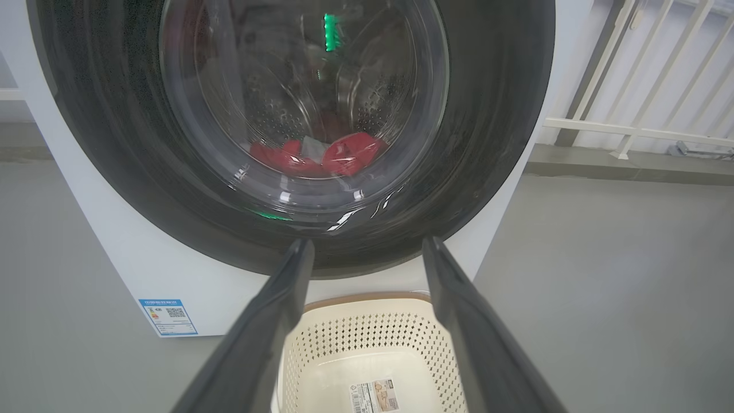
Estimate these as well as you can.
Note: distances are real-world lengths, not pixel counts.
The distance from the spot at 541,192 to the spot at 509,154 is 993 millimeters.
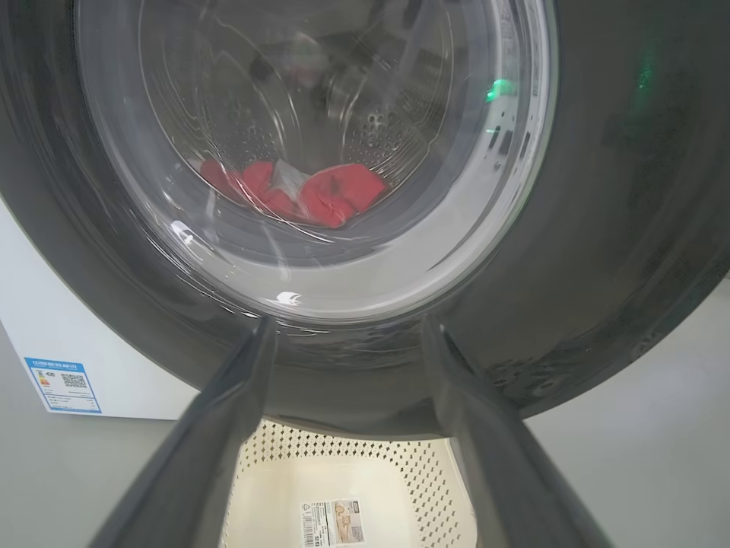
The distance from the spot at 256,522 to the spot at 23,294 is 376 millimeters.
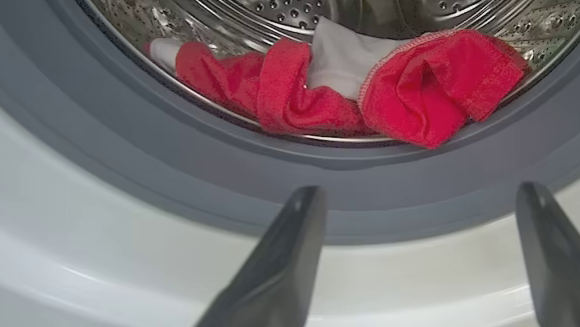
The distance from the spot at 177,117 to the spot at 372,126 is 115 millimeters.
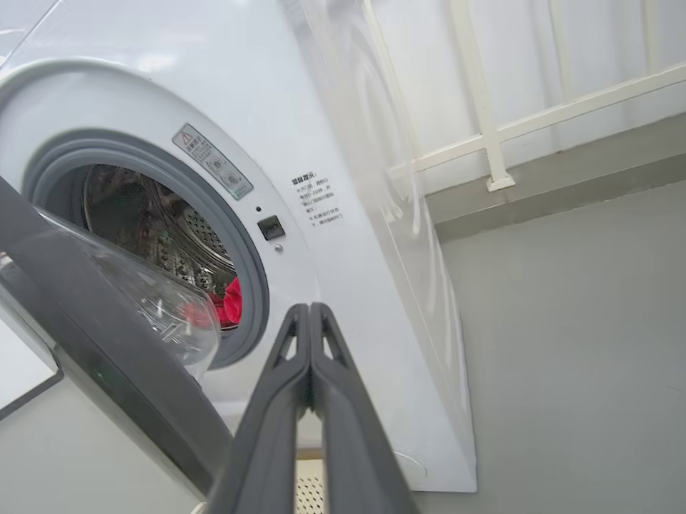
The distance from the spot at 397,290 to the spot at 671,187 is 947 millimeters.
